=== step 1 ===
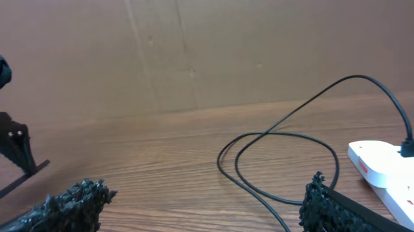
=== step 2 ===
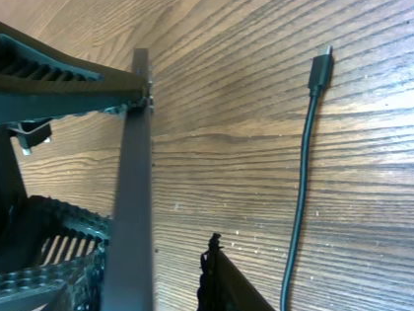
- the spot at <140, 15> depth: 0.319 m
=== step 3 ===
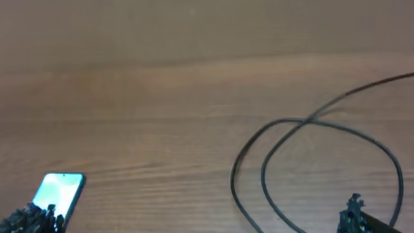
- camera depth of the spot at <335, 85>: 0.505 m
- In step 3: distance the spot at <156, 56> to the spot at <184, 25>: 0.100 m
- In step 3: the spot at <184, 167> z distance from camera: 0.452 m
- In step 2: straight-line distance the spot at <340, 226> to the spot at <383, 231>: 0.023 m
